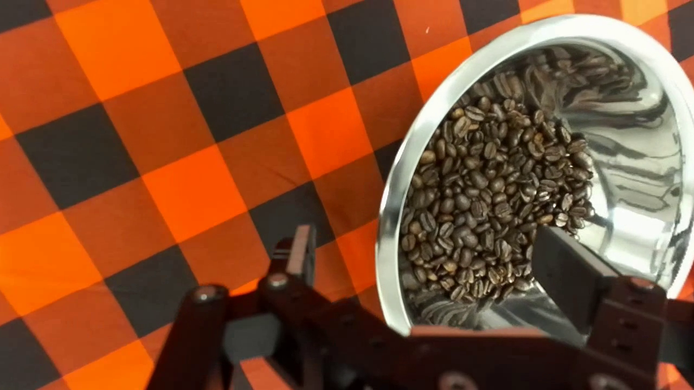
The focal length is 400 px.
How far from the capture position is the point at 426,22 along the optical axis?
0.752 feet

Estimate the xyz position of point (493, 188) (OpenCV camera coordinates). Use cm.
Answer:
(8.8, -0.5, 24.1)

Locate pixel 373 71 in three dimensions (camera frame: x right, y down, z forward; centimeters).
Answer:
(1.5, -7.1, 22.6)

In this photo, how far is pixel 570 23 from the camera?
173 millimetres

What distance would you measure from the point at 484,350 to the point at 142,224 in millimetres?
182

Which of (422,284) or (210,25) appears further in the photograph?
(422,284)

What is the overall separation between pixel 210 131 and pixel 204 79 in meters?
0.03

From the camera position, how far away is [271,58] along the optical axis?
0.685 feet

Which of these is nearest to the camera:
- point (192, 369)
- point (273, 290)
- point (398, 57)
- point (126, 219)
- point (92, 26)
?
point (192, 369)

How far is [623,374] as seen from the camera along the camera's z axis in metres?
0.07

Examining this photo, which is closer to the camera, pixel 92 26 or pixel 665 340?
pixel 665 340

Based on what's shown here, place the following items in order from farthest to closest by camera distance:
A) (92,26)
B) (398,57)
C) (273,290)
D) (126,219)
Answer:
(398,57)
(126,219)
(92,26)
(273,290)

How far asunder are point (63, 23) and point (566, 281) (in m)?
0.23

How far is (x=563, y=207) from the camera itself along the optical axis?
0.25m

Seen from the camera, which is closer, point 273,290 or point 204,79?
point 273,290

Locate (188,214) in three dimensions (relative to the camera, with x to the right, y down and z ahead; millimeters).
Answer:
(-85, 10, 213)

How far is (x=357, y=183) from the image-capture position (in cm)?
23.7

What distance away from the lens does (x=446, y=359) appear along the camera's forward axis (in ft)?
0.25

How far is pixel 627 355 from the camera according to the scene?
8.1 centimetres

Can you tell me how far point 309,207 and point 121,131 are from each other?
0.10 meters

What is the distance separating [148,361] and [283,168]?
0.13 metres

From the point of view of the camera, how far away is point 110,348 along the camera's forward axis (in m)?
0.22

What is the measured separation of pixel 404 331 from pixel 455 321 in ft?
0.30
